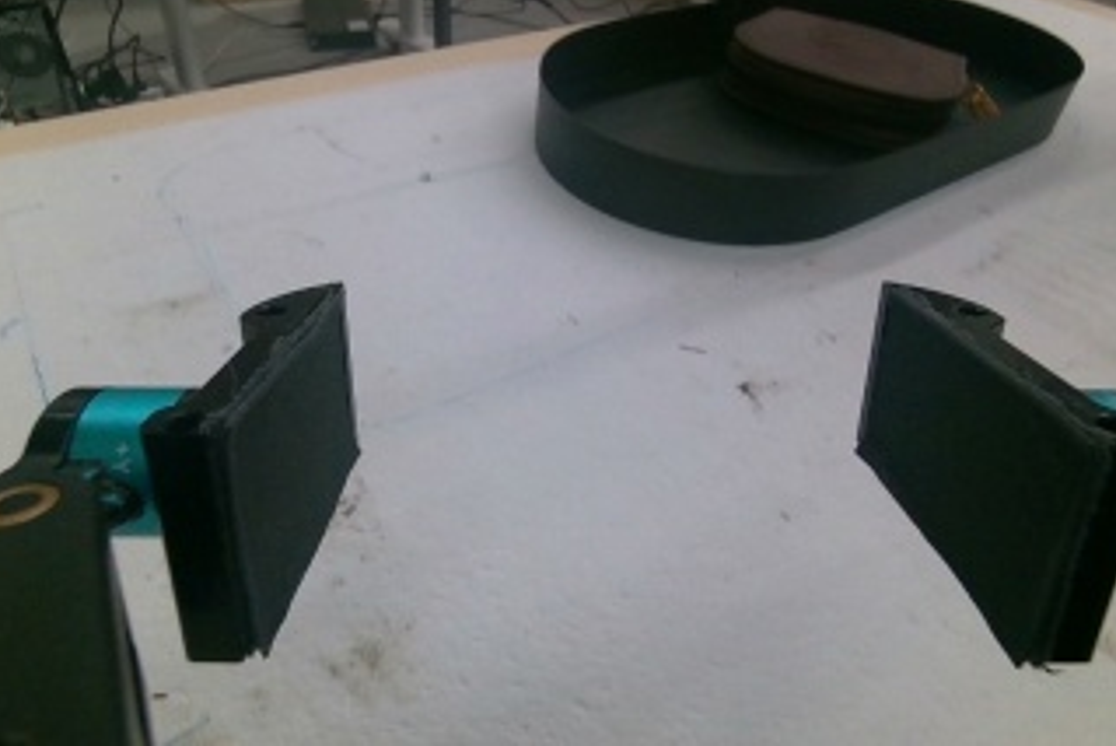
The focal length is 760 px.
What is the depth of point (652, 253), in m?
0.275
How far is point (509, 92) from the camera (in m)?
0.375
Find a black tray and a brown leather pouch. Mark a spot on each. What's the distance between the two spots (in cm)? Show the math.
Black tray: at (610, 103), depth: about 36.3 cm
Brown leather pouch: at (844, 78), depth: about 33.2 cm
Difference across the image: about 10.0 cm
Depth difference = 36.3 - 33.2 = 3.1 cm
Distance = sqrt(difference across the image^2 + depth difference^2) = sqrt(10.0^2 + 3.1^2) = 10.5 cm
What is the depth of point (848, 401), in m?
0.221
